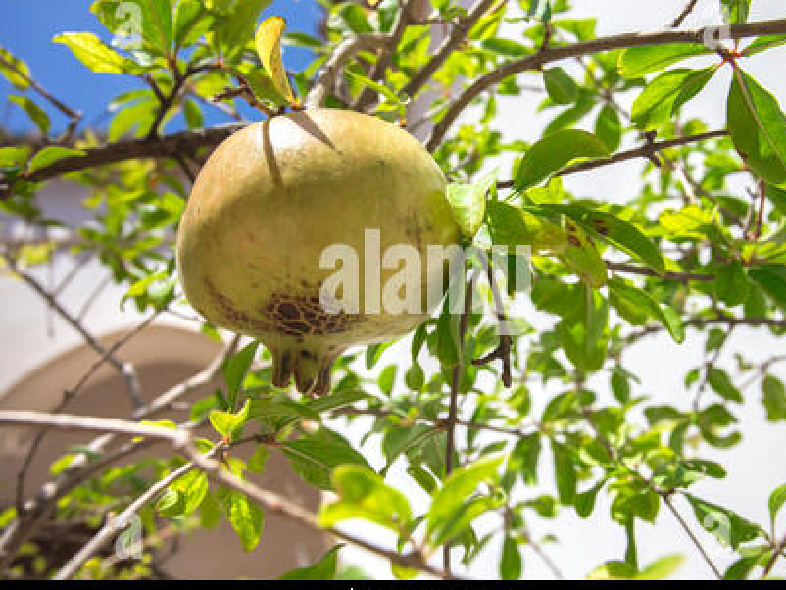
[request] how far is it the thin twig seen at (455, 396) to the unripe green pomegranate seen at (294, 230)
Reply in plain English.
[reply] It's about 97 millimeters.
[request] Measure the width of the unripe green pomegranate from the image. Reply in plain English.
[reply] 78 millimeters or so.
[request] From where the camera stands, is the unripe green pomegranate or the thin twig seen at (455, 396) closer? Reply in plain English.
[reply] I'd say the unripe green pomegranate.
